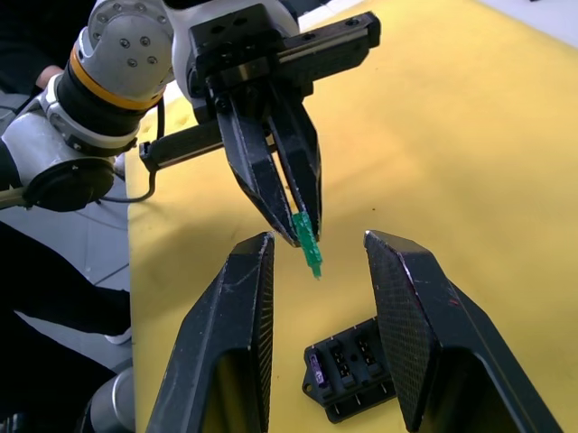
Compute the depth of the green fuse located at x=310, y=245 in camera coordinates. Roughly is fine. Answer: It's about 0.11 metres away.
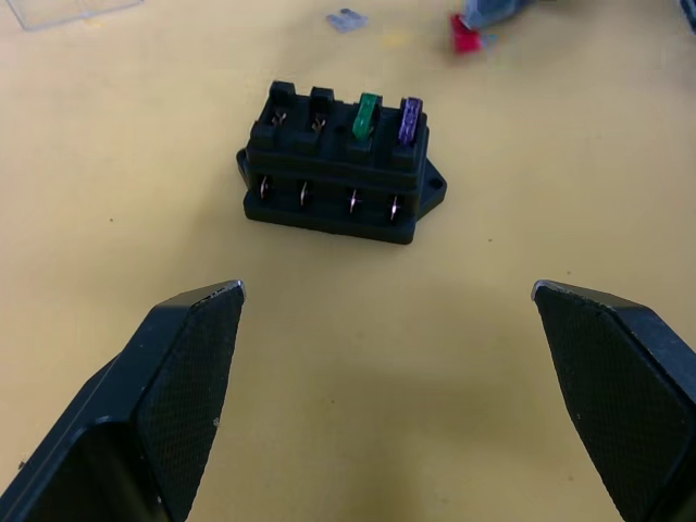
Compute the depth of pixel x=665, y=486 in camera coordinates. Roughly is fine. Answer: It's about 0.06 metres away.
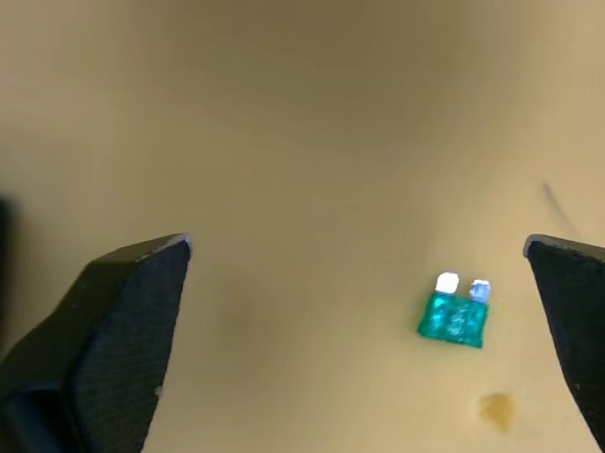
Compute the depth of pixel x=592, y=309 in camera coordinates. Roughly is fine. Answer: It's about 0.08 metres away.
